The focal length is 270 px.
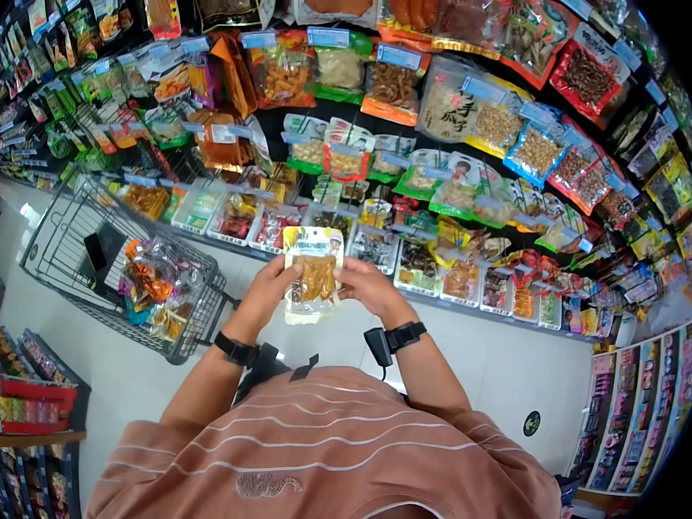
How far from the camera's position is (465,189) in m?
0.843

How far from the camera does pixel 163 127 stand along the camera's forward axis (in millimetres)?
797

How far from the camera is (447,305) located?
4.372 ft

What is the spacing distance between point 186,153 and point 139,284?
66.7 cm

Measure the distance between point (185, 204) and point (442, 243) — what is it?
4.376 ft

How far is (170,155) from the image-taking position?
1.027m

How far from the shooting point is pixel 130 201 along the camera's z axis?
122.2cm

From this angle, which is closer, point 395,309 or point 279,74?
point 395,309

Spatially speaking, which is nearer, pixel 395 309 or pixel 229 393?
pixel 229 393

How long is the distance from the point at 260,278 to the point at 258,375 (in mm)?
164

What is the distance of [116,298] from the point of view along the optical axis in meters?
0.816

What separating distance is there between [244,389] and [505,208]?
3.033 feet

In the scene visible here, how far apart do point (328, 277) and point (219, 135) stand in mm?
704

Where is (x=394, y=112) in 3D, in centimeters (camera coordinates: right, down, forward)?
(14.7, -41.3, 66.4)

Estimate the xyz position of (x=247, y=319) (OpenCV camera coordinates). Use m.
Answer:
(-0.149, 0.093, 0.379)

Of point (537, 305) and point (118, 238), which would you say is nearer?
point (118, 238)

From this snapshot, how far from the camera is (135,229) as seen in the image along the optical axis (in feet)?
3.096

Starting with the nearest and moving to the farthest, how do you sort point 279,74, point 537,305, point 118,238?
1. point 279,74
2. point 118,238
3. point 537,305

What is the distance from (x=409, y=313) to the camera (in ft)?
1.418

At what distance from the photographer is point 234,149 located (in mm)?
863

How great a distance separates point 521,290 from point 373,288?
1.406 metres

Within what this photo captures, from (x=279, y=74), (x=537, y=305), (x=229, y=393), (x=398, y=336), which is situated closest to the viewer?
(x=229, y=393)

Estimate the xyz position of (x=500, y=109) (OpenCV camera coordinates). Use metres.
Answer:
(0.433, -0.395, 0.545)
